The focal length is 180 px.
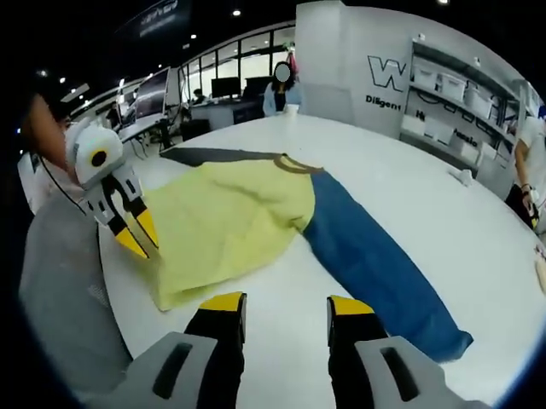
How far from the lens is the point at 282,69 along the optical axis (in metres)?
1.532

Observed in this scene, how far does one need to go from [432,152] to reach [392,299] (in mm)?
2492

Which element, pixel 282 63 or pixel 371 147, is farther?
pixel 282 63

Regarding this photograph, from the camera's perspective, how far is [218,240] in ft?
0.799

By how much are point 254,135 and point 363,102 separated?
7.342 ft

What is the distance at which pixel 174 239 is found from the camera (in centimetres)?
23.9

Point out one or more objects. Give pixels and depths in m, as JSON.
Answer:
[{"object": "blue sleeve", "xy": [375, 263], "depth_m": 0.214}]

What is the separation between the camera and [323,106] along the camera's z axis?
113.8cm

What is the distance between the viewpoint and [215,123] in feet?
7.164

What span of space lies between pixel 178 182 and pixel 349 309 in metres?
0.417

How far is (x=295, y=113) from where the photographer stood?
0.940 metres

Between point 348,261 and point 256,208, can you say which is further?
point 256,208

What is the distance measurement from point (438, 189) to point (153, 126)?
1.077m

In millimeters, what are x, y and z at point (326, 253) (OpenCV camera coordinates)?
(57, 54, 230)

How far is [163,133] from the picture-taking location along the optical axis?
726mm

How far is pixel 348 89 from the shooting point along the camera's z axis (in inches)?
44.19

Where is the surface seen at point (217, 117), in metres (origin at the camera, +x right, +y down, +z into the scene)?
(-0.908, -1.316, 2.107)

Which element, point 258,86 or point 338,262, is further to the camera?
point 258,86
